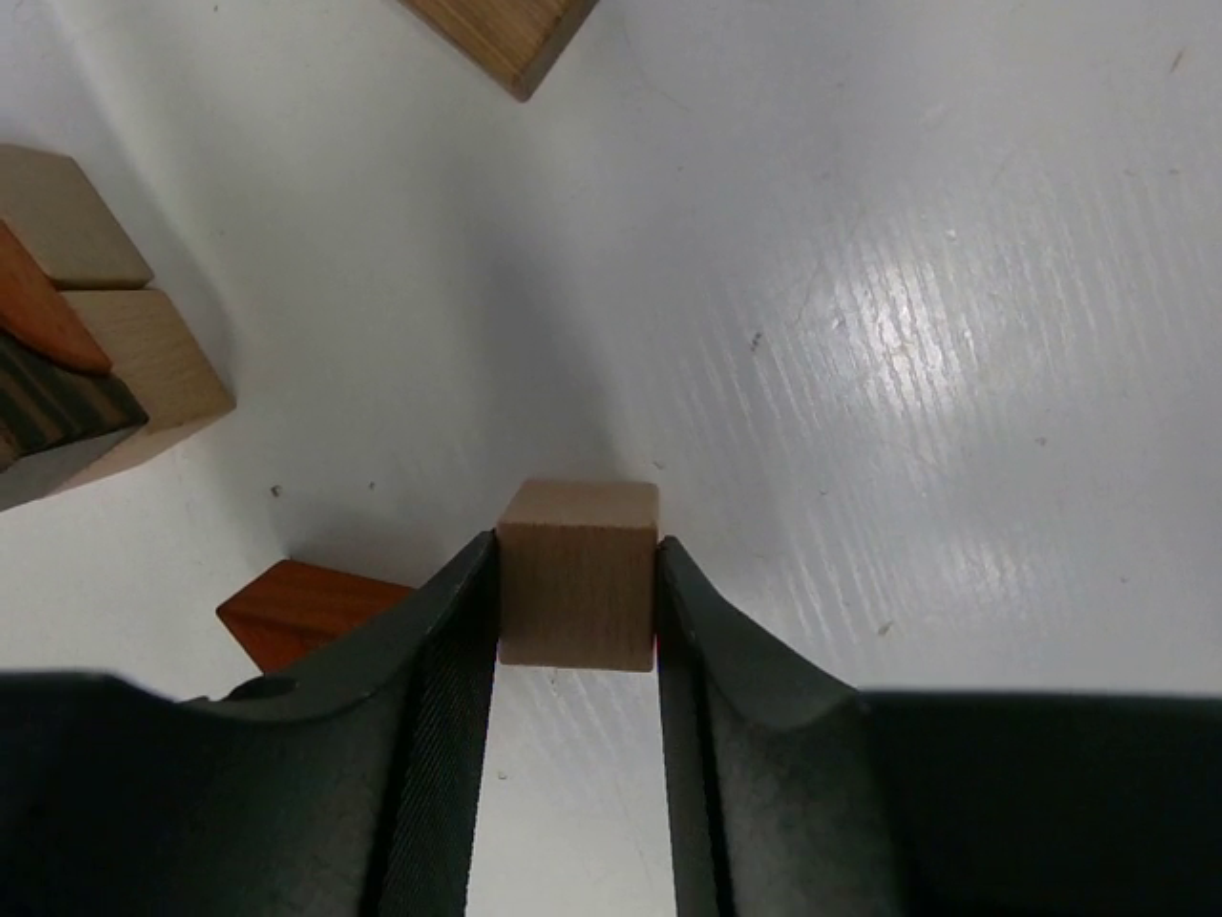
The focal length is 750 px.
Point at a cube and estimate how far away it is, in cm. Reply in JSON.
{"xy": [577, 574], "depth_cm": 13.8}
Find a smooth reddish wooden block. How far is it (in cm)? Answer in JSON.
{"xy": [306, 608], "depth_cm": 15.7}
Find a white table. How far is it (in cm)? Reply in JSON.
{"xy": [917, 344], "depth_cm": 15.4}
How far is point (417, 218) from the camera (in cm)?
15.4
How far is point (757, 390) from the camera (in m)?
0.158
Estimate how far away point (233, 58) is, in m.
0.149
